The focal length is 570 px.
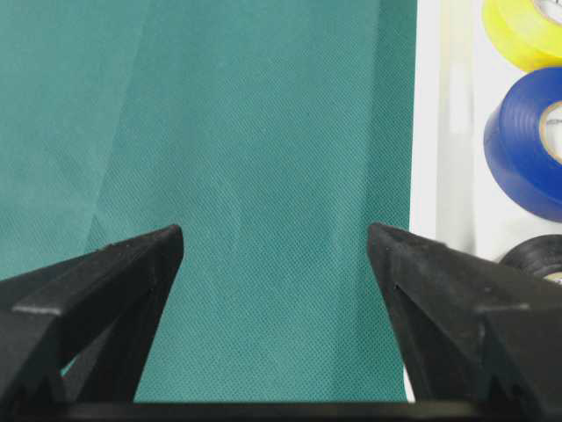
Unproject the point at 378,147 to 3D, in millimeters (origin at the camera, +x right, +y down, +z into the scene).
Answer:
(49, -35, 276)

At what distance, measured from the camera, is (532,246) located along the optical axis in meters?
0.24

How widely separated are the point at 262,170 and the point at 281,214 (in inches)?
0.93

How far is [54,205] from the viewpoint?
0.847 ft

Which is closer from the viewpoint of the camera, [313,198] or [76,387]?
[76,387]

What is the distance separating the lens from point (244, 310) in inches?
9.74

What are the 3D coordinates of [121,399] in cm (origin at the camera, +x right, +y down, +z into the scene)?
(-3.2, 3.7, 11.7)

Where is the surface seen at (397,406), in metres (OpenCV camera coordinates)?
(0.018, 0.028, 0.085)

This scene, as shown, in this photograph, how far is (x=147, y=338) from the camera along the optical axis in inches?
5.16

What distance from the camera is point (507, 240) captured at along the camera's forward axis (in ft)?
0.86

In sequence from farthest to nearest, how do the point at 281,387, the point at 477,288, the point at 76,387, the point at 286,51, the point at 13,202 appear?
the point at 286,51 → the point at 13,202 → the point at 281,387 → the point at 76,387 → the point at 477,288

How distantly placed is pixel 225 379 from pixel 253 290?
3.9 cm

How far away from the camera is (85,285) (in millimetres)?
102

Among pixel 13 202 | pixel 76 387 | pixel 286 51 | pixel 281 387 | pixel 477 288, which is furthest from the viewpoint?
pixel 286 51

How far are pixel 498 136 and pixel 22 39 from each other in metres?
0.24

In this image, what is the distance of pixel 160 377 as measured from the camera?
236mm

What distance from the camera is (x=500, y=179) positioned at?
0.27m

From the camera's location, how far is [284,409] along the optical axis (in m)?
0.08

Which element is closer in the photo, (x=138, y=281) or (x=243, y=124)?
(x=138, y=281)

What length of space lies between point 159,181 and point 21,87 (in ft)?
0.28

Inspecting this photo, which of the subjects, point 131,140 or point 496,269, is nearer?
point 496,269

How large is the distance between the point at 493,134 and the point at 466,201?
3.3cm

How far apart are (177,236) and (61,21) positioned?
19.3 centimetres
